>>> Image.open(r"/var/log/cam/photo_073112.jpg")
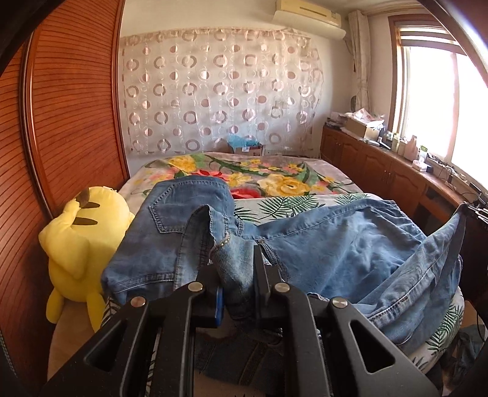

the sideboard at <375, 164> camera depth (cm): 132
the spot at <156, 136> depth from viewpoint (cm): 179
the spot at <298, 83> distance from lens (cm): 166
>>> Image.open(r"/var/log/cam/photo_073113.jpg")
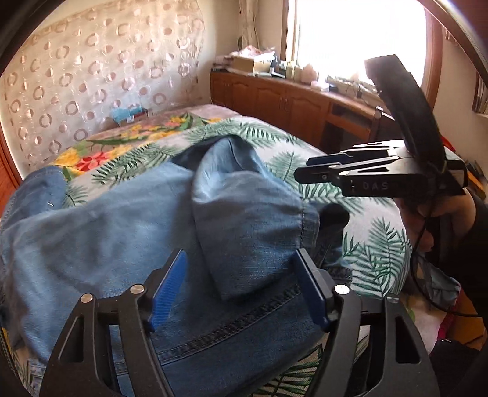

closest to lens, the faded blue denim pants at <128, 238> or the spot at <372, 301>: spot at <372, 301>
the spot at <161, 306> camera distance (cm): 7
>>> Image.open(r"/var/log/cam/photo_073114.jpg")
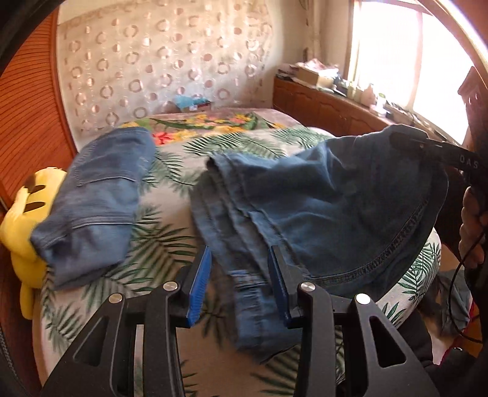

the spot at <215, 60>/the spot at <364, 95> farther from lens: spot at <215, 60>
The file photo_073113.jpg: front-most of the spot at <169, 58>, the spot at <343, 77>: spot at <343, 77>
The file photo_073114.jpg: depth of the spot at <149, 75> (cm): 136
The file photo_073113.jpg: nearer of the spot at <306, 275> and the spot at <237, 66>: spot at <306, 275>
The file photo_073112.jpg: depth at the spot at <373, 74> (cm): 133
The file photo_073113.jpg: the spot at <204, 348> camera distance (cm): 10
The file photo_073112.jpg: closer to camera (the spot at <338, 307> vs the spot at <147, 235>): spot at <338, 307>
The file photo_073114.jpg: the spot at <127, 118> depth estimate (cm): 154
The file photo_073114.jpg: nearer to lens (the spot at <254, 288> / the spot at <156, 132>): spot at <254, 288>
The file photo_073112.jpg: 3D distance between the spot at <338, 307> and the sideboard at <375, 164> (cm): 176
